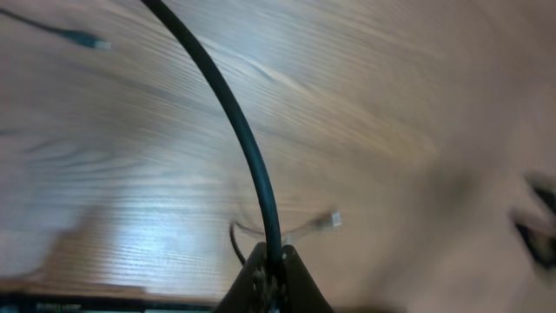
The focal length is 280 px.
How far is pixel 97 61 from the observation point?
29.7 cm

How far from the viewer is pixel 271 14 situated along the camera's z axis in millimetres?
338

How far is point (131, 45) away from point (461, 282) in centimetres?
80.3

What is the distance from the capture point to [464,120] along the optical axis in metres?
0.495

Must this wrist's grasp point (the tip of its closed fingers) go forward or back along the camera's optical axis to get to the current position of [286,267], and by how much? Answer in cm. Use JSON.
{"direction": "back", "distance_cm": 2.2}

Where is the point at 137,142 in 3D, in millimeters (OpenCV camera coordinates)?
(-168, -18, 336)

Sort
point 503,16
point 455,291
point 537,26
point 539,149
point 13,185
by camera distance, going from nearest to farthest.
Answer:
point 13,185 → point 503,16 → point 537,26 → point 539,149 → point 455,291

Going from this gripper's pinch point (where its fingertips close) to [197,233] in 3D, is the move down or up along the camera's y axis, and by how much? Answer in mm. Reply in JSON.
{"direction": "down", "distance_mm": 74}

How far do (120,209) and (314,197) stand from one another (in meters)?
0.270

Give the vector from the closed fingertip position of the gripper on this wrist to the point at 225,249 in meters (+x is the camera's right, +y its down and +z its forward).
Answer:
(-0.079, 0.105, 0.327)

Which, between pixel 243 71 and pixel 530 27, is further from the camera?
pixel 530 27

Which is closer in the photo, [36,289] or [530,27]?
[36,289]

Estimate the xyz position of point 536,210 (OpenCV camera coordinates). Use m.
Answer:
(0.611, 0.128, 0.662)

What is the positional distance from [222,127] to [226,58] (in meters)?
0.084

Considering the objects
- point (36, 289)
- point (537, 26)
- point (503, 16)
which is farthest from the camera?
point (537, 26)

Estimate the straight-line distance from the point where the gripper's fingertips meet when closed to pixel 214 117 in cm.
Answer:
28.5

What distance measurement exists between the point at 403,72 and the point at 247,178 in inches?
11.11

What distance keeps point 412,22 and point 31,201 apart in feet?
1.771

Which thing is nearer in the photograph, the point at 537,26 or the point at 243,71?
the point at 243,71

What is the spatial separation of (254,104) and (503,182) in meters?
0.562

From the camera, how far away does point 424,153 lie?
0.489 m

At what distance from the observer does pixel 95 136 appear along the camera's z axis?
319 millimetres

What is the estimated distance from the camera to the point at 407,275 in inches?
22.93

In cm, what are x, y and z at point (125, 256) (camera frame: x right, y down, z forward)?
(-20.5, 13.3, 37.5)

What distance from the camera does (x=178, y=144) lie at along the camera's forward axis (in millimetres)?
352

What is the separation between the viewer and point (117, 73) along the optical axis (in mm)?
307

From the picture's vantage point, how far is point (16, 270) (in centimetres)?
33.7
